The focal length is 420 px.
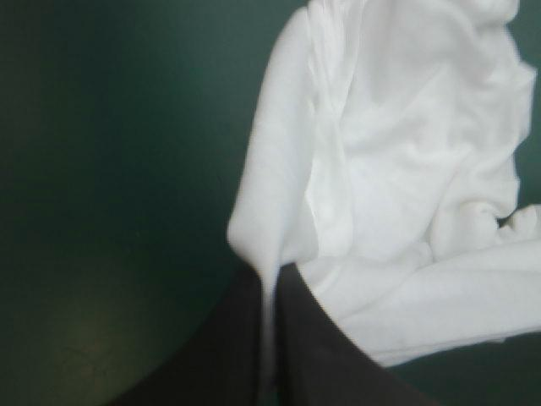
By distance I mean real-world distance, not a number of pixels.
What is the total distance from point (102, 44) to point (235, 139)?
0.129m

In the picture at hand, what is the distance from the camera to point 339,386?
6.3 cm

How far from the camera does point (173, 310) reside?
325mm

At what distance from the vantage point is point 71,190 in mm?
330

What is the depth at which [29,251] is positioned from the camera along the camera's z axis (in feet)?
1.077

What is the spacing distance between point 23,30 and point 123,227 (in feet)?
0.573

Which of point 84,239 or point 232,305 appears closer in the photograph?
point 232,305

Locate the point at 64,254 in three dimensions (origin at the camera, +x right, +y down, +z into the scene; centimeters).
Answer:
(-15.7, 5.6, 32.8)

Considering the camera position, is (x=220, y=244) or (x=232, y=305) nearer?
(x=232, y=305)

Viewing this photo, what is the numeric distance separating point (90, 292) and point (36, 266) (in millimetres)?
47

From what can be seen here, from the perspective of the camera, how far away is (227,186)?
0.328m

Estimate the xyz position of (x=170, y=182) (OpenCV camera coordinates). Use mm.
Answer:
(-76, 0, 329)

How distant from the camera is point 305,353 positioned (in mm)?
73

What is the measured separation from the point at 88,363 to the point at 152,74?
0.750 ft

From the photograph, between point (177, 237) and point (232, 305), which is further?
point (177, 237)

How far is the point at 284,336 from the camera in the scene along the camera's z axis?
0.084 m

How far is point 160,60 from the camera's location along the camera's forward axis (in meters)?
0.332

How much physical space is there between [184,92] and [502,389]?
32.8cm

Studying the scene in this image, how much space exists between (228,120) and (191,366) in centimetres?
27.3

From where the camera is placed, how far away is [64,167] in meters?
0.330

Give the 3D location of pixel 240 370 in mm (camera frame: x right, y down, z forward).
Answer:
(-4, 30, 68)
